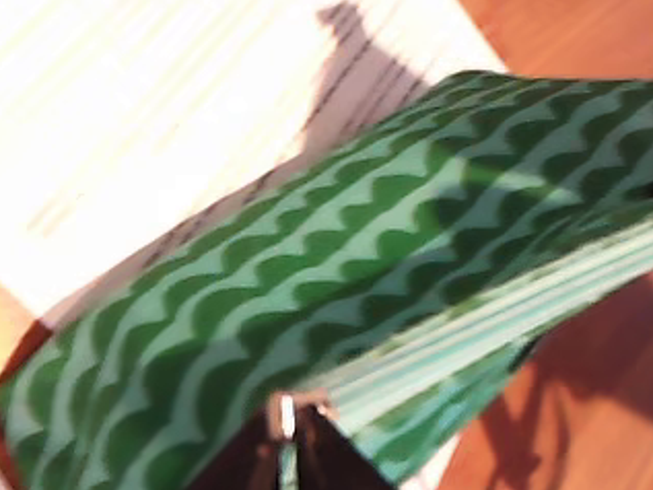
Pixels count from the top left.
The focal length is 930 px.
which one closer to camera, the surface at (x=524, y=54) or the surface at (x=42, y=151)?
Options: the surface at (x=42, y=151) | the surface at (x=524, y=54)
the surface at (x=42, y=151)

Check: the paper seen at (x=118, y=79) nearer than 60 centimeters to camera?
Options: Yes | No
Yes

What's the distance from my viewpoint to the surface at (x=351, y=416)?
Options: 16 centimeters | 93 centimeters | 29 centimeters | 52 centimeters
16 centimeters

